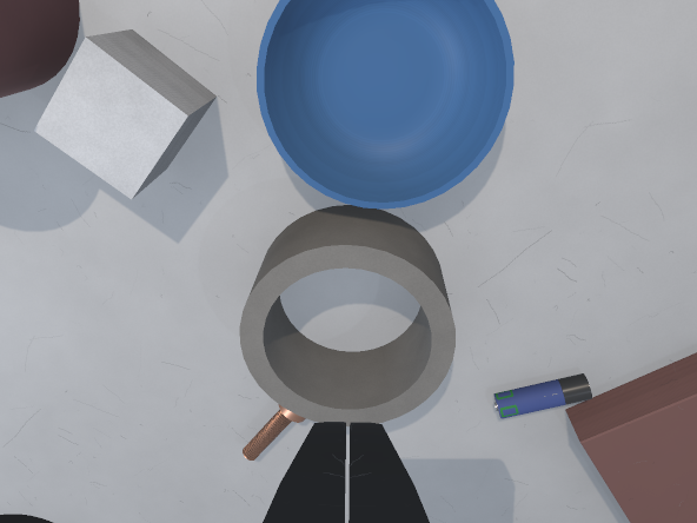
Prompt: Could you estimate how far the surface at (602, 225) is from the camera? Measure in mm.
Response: About 273 mm

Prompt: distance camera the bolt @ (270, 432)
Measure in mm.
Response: About 321 mm

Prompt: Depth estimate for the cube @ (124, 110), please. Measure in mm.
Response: About 214 mm

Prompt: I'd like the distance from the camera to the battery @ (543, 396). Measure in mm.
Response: About 304 mm

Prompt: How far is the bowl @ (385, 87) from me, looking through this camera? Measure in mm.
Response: About 245 mm

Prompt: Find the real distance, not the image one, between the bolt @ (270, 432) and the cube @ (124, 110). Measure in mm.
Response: About 194 mm

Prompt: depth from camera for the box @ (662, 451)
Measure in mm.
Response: About 298 mm

